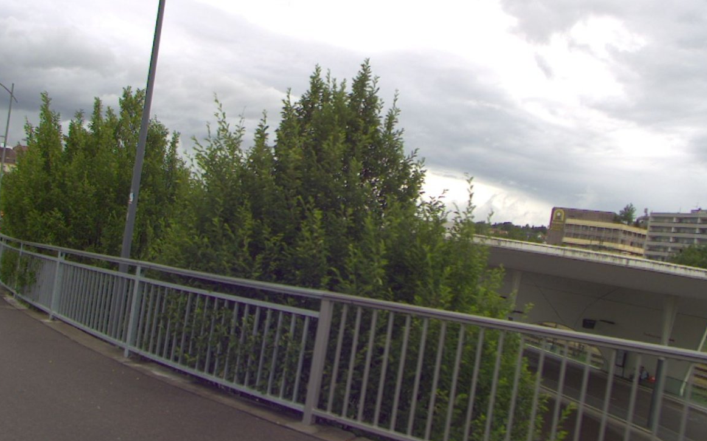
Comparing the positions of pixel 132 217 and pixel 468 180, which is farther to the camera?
pixel 132 217

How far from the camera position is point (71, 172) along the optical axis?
9089 millimetres

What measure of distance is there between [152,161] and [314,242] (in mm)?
6080

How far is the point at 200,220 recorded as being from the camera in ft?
19.8

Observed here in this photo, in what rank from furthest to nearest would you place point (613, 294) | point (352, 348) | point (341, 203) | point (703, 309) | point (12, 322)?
point (613, 294), point (703, 309), point (12, 322), point (341, 203), point (352, 348)

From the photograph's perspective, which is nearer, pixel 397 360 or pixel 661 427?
pixel 397 360

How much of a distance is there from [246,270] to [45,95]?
22.3 ft

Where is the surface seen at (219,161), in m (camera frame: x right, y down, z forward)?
(-1.36, -0.57, 6.01)

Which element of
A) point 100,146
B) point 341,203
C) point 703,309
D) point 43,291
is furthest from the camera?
point 703,309

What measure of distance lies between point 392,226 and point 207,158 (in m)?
1.94

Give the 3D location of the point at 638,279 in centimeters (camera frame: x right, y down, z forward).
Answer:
(1061, 217, 2351)

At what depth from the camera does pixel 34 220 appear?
8840 mm

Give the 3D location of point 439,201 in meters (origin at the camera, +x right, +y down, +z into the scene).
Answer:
(0.96, -0.20, 6.95)

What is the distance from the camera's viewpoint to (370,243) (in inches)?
208

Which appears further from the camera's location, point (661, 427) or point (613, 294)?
point (613, 294)

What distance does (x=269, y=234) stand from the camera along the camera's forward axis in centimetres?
528

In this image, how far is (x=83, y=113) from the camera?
10067 millimetres

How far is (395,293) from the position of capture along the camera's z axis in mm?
5449

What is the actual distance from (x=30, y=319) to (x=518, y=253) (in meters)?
19.0

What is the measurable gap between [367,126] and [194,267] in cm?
234

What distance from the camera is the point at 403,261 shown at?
5.32 meters

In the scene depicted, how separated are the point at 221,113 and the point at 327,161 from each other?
1166mm

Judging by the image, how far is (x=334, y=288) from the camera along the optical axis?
17.6 feet
